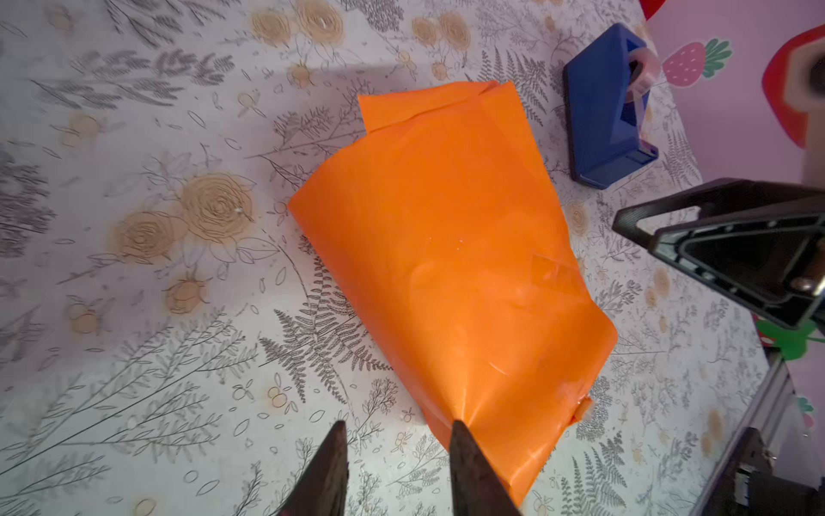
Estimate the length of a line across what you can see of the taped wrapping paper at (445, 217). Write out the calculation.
Actual size ≈ 20.5 cm
Opposite edges: (368, 96), (576, 420)
Size in pixels = √((576 - 368)² + (420 - 96)²) = 385 px
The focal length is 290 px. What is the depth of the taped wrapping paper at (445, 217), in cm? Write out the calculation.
Distance = focal length · actual size / size in pixels = 290 · 20.5 / 385 = 15.4 cm
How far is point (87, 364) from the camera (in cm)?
14.8
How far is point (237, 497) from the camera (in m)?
0.17
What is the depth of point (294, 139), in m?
0.21
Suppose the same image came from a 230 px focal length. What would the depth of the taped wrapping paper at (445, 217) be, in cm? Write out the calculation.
Distance = focal length · actual size / size in pixels = 230 · 20.5 / 385 = 12.2 cm
